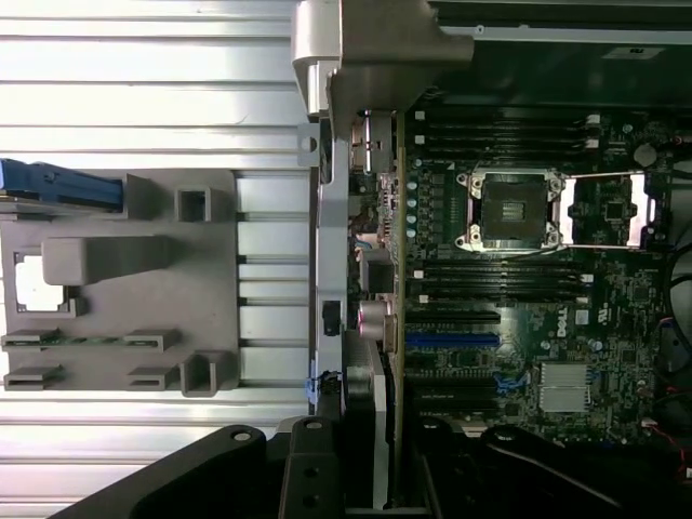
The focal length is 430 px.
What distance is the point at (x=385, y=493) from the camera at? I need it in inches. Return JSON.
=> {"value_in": 4.7}
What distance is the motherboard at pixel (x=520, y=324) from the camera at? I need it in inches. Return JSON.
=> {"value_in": 15.1}
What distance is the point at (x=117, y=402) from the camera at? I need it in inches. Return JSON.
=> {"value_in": 16.1}
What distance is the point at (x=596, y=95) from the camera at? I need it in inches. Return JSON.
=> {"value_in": 13.4}
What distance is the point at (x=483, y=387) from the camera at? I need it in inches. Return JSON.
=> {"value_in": 15.3}
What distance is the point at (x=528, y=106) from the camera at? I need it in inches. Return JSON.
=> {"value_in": 14.4}
